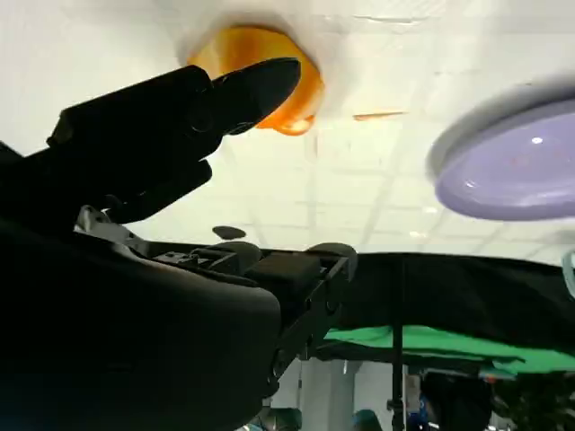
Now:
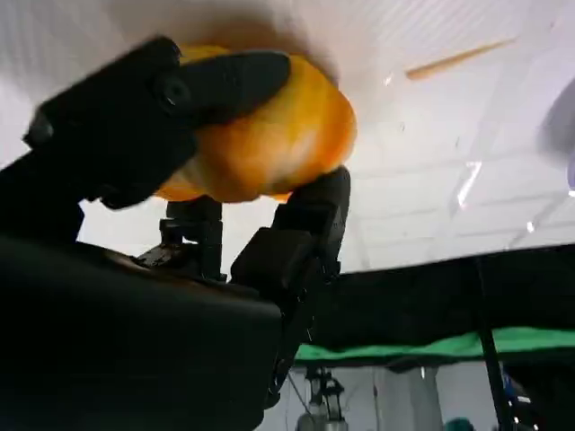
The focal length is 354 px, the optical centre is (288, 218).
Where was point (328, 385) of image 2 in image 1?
hidden
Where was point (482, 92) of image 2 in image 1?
[393, 135]
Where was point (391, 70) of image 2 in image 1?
[346, 112]
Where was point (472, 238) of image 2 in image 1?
[391, 236]
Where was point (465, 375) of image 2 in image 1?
[380, 376]
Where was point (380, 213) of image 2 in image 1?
[330, 201]
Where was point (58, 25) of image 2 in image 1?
[184, 53]
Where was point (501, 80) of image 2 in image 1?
[403, 130]
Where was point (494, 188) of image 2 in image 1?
[404, 197]
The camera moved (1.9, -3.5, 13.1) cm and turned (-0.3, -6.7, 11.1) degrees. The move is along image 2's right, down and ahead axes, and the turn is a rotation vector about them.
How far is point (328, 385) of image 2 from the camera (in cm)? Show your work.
In image 1: hidden, so can't triangulate
Depth ≈ 120.2 cm
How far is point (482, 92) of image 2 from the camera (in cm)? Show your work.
In image 1: (393, 135)
Lens distortion: small
Corrected for the turn = (393, 135) rotated by (0.3, 6.7, -11.1) degrees = (421, 106)
Disparity in x = 421 - 482 = -61 px
Pixels from centre = 421 - 288 = 133 px
Depth = (focal length · move right - pixels from centre · move ahead) / disparity = (354 · 1.9 - 133 · 13.1) / (-61) = (672.6 - 1742.3) / (-61) = -1069.7 / (-61) = 17.5 cm
